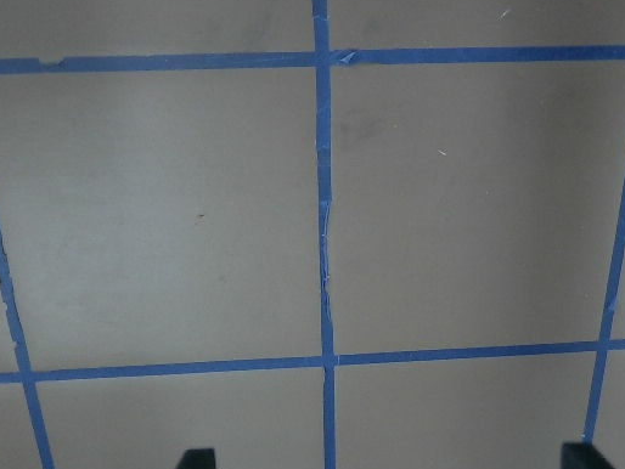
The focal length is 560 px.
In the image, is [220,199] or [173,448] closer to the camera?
[220,199]

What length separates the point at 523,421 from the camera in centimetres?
49.0

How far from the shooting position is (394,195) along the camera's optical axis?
424 mm

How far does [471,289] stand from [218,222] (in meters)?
0.207

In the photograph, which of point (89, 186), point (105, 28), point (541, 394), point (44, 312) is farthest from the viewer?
point (541, 394)

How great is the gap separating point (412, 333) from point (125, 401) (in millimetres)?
244

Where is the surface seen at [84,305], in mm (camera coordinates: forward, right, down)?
(444, -176, 55)

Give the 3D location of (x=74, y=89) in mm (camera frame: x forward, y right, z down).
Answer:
(395, -161, -98)

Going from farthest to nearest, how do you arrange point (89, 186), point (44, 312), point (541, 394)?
point (541, 394) → point (44, 312) → point (89, 186)

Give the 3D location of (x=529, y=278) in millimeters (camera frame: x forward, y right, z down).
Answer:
(448, 176, 36)

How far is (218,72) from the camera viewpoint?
394 millimetres

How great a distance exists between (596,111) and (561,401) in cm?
25.2

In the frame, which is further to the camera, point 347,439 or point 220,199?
point 347,439

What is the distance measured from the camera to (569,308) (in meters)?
0.457

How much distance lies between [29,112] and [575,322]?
1.468 ft

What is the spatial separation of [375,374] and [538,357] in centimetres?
14.1

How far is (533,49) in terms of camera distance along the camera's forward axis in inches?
15.53

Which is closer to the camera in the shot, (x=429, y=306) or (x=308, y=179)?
(x=308, y=179)

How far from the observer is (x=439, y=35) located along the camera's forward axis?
391 mm

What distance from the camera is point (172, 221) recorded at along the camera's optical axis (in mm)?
426

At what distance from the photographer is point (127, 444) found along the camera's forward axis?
1.586 ft

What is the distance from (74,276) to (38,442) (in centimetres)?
15.9

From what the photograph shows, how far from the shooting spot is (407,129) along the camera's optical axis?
0.409 meters
